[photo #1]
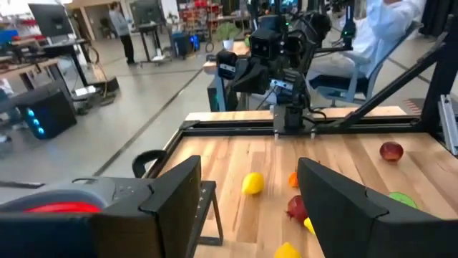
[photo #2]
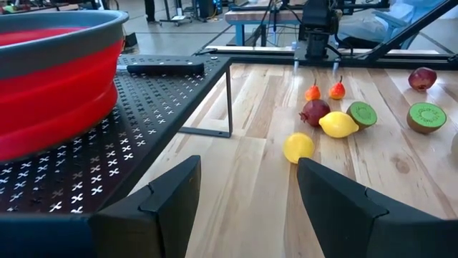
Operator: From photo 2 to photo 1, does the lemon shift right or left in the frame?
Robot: Left
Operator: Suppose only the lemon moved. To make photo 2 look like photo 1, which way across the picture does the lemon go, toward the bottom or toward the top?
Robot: Toward the bottom
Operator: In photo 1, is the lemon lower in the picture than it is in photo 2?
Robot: Yes
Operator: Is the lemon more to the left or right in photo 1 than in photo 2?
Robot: Left
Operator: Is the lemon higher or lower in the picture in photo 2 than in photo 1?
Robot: Higher
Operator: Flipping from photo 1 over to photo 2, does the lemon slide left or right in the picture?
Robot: Right
